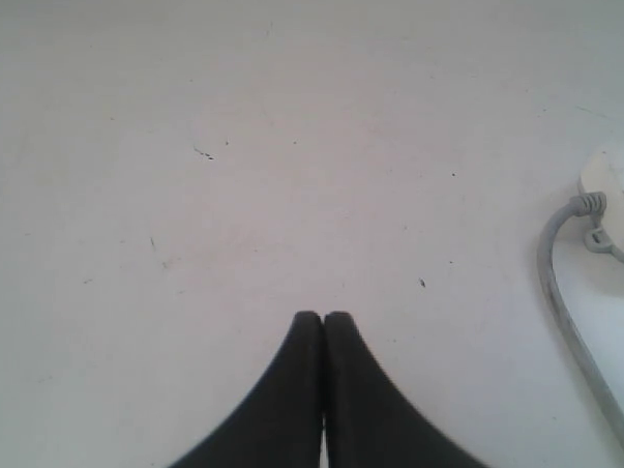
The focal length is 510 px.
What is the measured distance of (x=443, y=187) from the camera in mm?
295

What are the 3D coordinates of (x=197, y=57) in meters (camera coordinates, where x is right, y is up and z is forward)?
(-0.083, 0.127, 0.363)

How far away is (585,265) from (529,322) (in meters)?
0.05

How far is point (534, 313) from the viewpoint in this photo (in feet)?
0.81

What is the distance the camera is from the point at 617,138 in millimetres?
331

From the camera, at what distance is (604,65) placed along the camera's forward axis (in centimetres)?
38.3

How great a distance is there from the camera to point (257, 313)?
241mm

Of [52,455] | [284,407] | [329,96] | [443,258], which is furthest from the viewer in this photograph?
[329,96]

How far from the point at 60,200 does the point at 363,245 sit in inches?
6.48

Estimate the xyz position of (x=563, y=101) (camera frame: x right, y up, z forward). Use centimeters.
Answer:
(17.5, 9.2, 35.2)

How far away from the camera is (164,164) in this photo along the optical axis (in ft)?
0.97

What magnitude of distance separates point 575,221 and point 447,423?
144 millimetres

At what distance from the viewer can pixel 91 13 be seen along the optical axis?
15.37 inches

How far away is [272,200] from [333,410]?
20.4cm

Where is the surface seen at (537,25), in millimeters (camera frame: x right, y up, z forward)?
(186, 172, 415)

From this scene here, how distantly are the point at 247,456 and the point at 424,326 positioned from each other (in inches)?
7.30

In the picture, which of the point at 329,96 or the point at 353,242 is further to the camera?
the point at 329,96

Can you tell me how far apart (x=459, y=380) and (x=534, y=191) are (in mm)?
131

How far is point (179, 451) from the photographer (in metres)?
0.21

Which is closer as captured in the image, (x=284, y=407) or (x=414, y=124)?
(x=284, y=407)

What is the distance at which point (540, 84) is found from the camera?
1.194 ft

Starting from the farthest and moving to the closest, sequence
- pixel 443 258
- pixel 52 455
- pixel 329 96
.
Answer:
1. pixel 329 96
2. pixel 443 258
3. pixel 52 455
